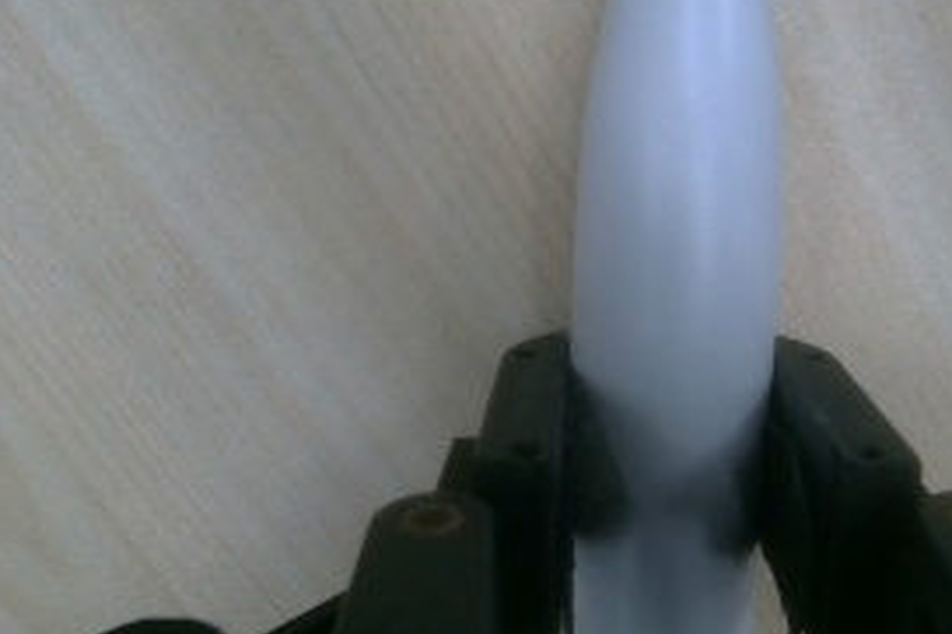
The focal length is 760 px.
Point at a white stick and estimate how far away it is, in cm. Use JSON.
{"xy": [680, 162], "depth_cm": 7.9}
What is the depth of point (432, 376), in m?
0.11
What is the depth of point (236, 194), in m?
0.10
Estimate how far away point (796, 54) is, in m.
0.10
